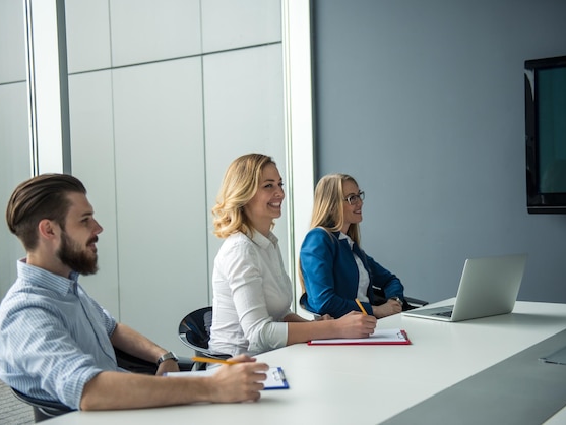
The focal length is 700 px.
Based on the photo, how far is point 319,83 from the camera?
5.01 meters

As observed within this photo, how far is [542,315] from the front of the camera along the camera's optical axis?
286 centimetres

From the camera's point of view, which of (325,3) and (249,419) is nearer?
(249,419)

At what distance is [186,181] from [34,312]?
2.93m

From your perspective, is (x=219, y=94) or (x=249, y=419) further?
(x=219, y=94)

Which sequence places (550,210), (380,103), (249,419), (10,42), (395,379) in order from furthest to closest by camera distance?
(380,103)
(550,210)
(10,42)
(395,379)
(249,419)

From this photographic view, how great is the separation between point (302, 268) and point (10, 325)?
5.92ft

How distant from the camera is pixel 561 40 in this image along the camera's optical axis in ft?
13.4

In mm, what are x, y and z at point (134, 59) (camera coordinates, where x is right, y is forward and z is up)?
(-929, 4355, 958)

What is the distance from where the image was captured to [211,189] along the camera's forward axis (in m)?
4.60

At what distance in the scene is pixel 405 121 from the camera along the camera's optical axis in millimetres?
4656

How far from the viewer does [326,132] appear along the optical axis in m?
4.99

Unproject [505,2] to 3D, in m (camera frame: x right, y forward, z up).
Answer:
(1.35, 4.26, 1.27)

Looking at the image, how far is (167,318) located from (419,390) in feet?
9.92

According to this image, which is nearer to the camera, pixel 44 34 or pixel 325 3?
pixel 44 34

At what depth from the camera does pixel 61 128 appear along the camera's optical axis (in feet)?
11.7

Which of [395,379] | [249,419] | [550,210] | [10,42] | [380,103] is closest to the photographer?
[249,419]

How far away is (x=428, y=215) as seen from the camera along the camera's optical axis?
4600mm

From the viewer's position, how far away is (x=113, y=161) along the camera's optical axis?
13.7ft

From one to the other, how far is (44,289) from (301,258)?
5.35 ft

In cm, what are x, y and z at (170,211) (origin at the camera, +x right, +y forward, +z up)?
(-72, 447, 0)

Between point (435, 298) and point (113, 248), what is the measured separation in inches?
83.2

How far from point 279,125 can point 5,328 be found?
354 cm
